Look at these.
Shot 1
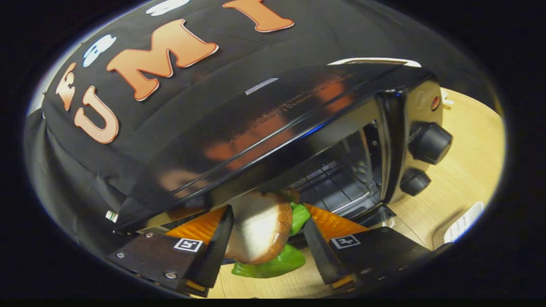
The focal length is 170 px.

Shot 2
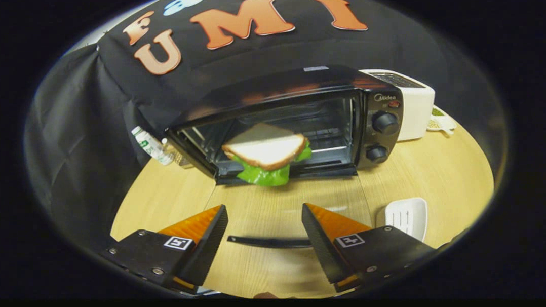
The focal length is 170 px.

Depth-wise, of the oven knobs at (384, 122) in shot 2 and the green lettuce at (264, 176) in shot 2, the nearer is the oven knobs.
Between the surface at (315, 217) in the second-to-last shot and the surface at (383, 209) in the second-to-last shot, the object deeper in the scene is the surface at (383, 209) in the second-to-last shot.
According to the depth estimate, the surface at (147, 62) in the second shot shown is 56.4 cm from the camera.
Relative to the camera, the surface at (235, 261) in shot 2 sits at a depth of 20.9 cm.
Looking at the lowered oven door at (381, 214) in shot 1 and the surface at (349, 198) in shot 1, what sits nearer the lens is the lowered oven door at (381, 214) in shot 1.
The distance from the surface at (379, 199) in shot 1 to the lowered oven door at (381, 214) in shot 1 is 2.2 cm.
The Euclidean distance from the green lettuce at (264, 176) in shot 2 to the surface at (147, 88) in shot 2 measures 100.2 cm.
